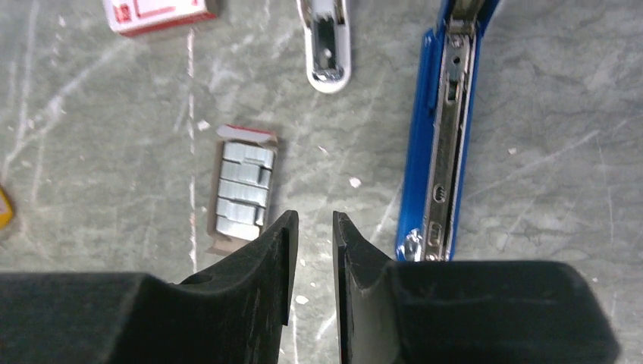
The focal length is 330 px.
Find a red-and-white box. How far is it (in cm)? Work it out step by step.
Position in the image: (137, 17)
Endpoints: (108, 18), (213, 18)
Span in pixels = 213 - 108 = 105 px
True span ≈ 6.8 cm
Distance = focal length · true span / span in pixels = 330 · 6.8 / 105 = 21.4 cm
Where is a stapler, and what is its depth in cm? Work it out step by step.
Position in the image: (447, 71)
Endpoints: (410, 123), (469, 133)
Span in pixels = √((469 - 410)² + (133 - 123)²) = 60 px
True span ≈ 3.4 cm
Distance = focal length · true span / span in pixels = 330 · 3.4 / 60 = 18.7 cm
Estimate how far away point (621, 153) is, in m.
0.189
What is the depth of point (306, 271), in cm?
23.4
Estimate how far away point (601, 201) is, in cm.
19.4
